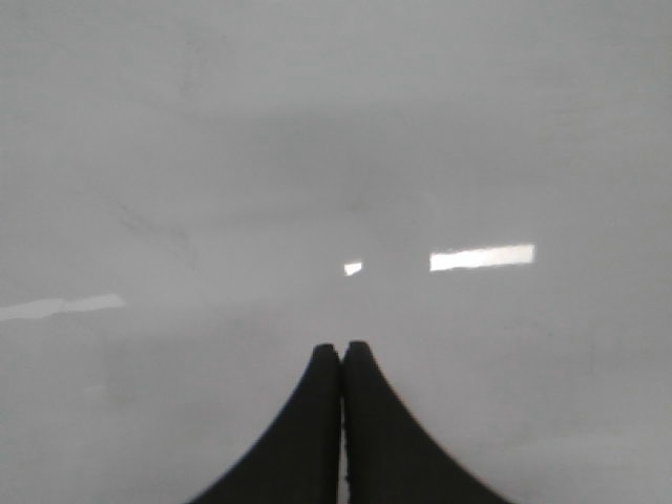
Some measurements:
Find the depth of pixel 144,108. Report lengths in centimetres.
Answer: 18.2 centimetres
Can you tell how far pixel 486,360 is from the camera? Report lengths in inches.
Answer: 6.9 inches
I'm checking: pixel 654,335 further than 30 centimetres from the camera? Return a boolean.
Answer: false
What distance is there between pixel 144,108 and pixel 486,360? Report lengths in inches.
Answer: 5.8 inches
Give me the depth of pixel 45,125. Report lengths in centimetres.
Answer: 18.6 centimetres
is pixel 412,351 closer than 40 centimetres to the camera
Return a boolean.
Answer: true
